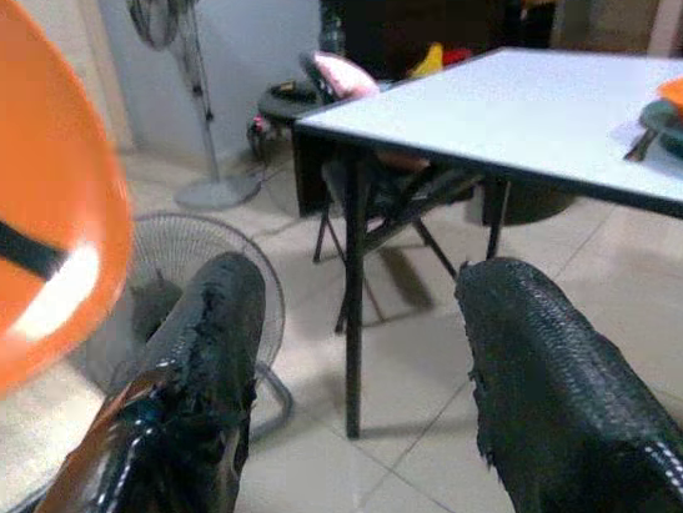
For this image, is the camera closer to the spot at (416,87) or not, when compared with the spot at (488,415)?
No.
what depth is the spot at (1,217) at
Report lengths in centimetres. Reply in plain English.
The camera is 22.0 cm from the spot at (1,217).
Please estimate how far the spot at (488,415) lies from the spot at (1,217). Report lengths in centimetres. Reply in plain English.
Straight line: 22.6 cm.
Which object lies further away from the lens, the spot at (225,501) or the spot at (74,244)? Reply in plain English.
Looks like the spot at (74,244).
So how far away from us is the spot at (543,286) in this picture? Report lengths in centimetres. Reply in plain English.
8.3 cm or so.
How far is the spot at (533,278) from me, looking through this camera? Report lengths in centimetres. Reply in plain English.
Estimated at 8.5 cm.
